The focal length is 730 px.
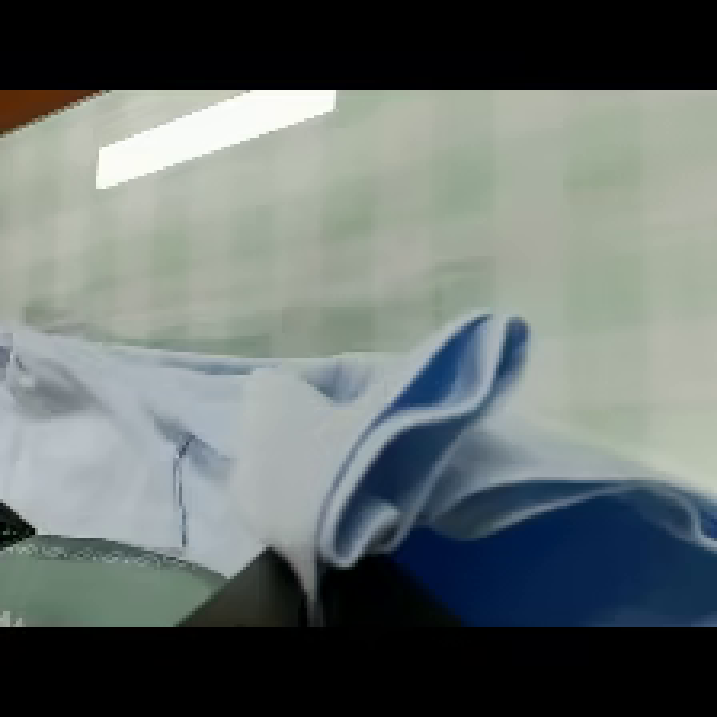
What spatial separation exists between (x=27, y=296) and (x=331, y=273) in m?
0.318

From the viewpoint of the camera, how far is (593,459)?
14.63 inches

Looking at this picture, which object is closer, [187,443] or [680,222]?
[680,222]

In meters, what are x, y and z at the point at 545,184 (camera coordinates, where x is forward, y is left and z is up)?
(0.400, -0.128, 0.117)

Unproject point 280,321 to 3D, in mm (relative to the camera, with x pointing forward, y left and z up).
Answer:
(495, 21, 52)

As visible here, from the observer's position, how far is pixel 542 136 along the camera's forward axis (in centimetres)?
40.3

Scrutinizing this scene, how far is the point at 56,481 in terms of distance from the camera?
0.599 metres

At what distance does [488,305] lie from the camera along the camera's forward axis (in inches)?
16.26

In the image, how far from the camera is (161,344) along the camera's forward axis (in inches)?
21.82

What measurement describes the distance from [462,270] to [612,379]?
105 mm

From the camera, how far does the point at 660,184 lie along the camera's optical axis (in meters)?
0.367

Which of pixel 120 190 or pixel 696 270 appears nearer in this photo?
pixel 696 270

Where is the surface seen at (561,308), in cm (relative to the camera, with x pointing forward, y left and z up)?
(39.0, -13.3, 4.8)

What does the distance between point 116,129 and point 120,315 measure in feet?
0.516

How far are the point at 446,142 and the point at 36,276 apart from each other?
0.387 meters

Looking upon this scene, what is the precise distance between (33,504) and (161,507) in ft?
0.481

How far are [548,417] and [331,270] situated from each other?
0.555 ft

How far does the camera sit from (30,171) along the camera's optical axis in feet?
2.193

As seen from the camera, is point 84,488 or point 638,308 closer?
point 638,308

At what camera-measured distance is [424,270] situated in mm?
437

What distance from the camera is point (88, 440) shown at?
0.584m
